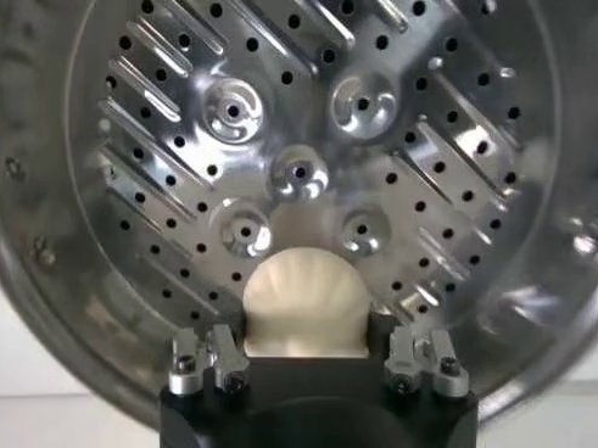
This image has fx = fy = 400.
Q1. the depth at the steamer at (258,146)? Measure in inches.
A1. 8.8 in

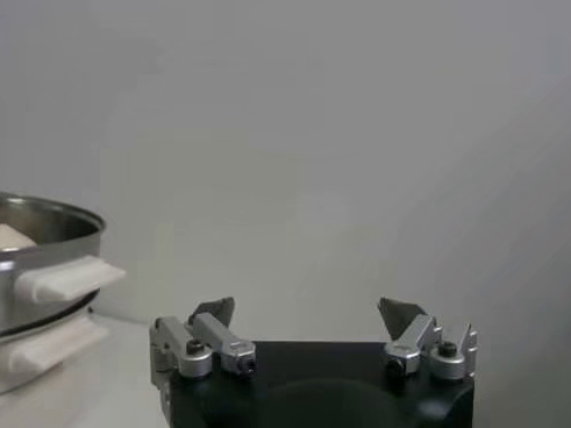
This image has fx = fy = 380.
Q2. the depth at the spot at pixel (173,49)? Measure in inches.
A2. 24.9 in

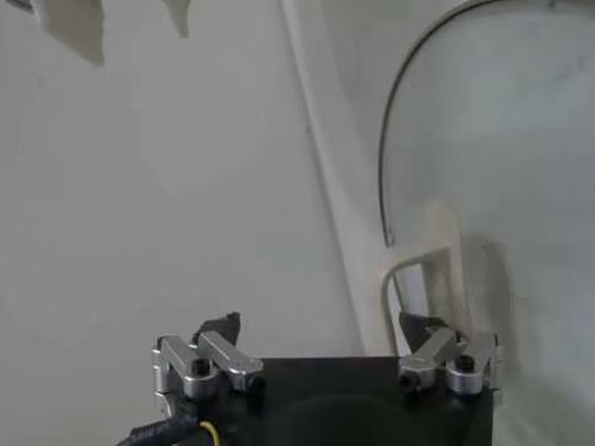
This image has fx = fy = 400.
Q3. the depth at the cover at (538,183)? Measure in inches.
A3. 6.3 in

